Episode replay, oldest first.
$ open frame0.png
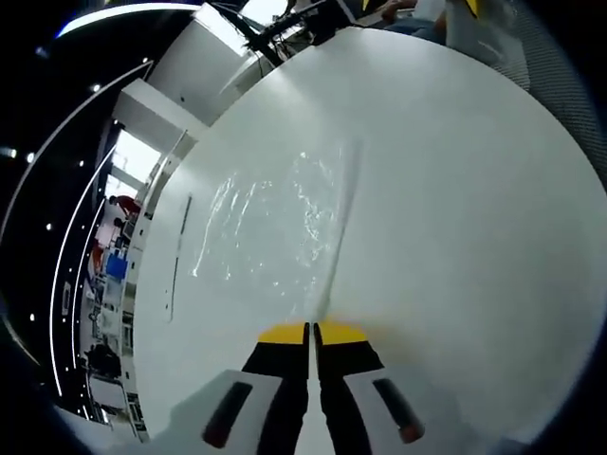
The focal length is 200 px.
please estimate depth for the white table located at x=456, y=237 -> 9.8 centimetres
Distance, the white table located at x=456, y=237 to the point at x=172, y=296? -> 42.7 centimetres
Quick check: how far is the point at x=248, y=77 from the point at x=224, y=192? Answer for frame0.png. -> 205.2 centimetres
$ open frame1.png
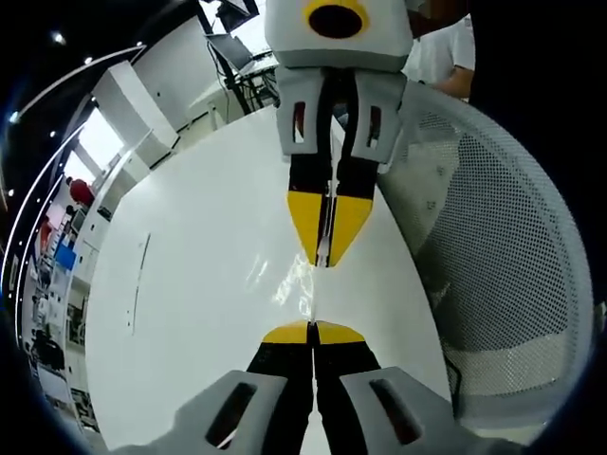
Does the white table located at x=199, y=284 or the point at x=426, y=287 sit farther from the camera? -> the white table located at x=199, y=284
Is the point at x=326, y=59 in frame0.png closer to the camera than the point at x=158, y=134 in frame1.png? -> yes
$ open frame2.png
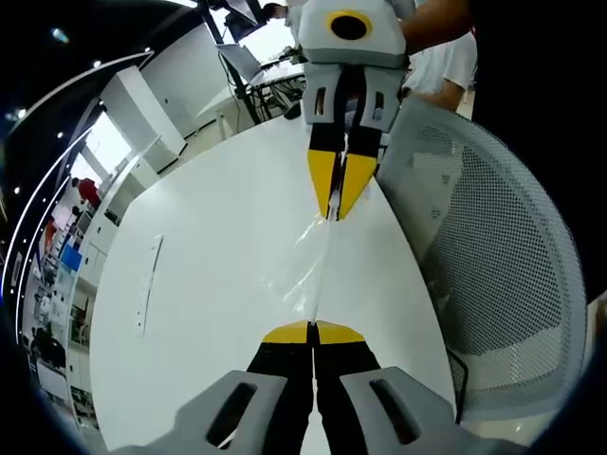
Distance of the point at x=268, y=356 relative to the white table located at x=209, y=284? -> 31.6 centimetres
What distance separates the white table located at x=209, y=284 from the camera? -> 33.2 centimetres
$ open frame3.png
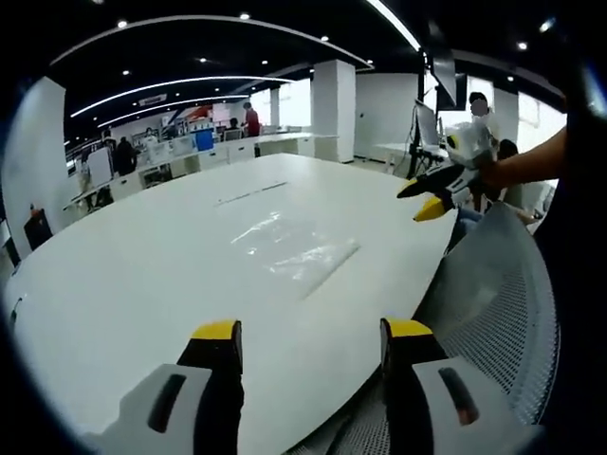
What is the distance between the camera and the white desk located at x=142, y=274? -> 29.5 centimetres
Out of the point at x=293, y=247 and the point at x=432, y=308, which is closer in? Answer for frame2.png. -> the point at x=432, y=308
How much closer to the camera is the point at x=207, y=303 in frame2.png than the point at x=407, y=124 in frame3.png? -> 346.9 centimetres
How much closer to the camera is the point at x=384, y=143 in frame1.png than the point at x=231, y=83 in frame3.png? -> 497.1 centimetres
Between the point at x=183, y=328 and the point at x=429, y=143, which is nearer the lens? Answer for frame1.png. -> the point at x=429, y=143
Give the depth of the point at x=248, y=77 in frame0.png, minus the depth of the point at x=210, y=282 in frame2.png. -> 125.8 centimetres
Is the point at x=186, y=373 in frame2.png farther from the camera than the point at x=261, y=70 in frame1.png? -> no
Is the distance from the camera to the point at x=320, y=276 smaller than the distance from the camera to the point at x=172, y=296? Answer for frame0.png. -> yes
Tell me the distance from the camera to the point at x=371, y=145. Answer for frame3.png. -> 459.4 centimetres
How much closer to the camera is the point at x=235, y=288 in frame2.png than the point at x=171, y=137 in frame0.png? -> 281.3 centimetres
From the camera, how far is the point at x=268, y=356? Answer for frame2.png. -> 7.0 centimetres
